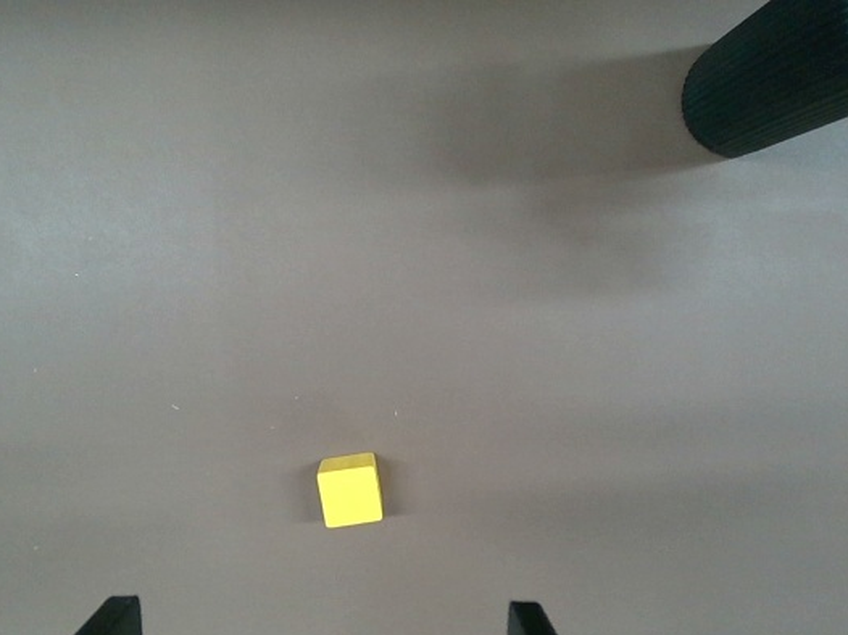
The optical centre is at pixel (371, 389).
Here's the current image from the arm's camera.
Write the position of the dark ribbed cylinder relative to the camera as x, y, z, in metres, using the axes x right, y down, z forward. -> 0.266, -0.200, 0.384
